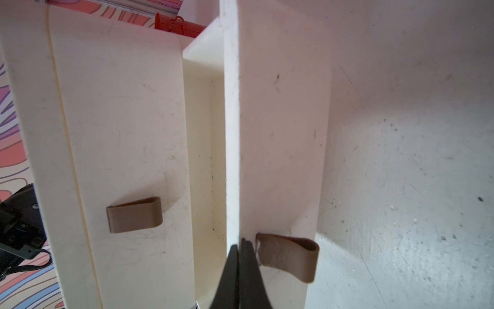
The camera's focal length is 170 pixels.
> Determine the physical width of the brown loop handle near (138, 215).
2.3 centimetres
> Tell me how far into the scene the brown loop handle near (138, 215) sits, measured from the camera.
14.6 centimetres
